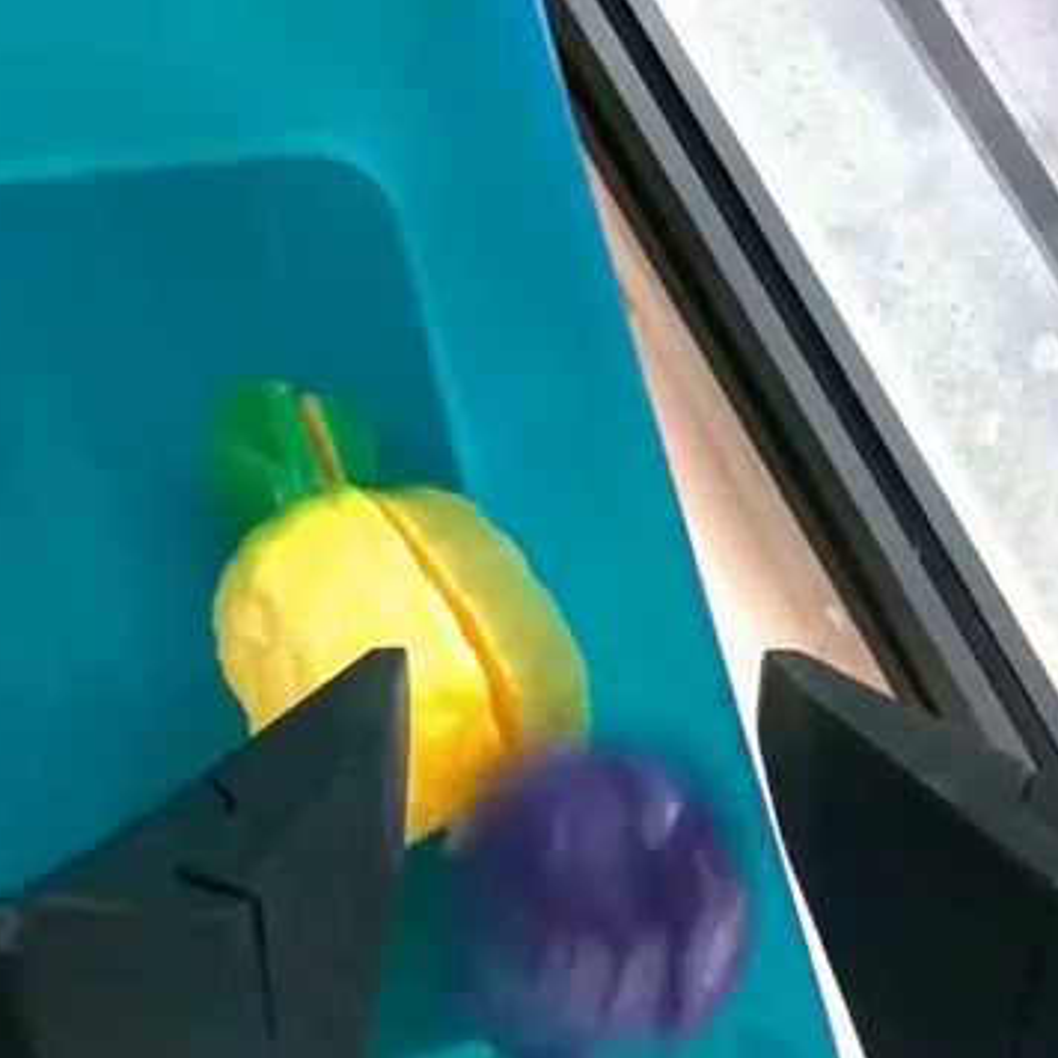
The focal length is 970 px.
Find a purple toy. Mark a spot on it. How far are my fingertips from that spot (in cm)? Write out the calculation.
Where the fingertips would meet: at (609, 690), depth ~ 10.9 cm
Purple toy: at (604, 916), depth ~ 9.8 cm
Forward = object depth - fingertip depth = 9.8 - 10.9 = -1.1 cm
Right of the fingertips ~ -0.1 cm
Down from the fingertips ~ 2.1 cm
Total distance = sqrt(forward**2 + right**2 + down**2) = sqrt((-1.1)**2 + (-0.1)**2 + 2.1**2) = 2.4 cm
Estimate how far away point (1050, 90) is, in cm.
141.5
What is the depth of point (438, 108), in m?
0.156
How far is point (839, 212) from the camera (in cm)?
126.8
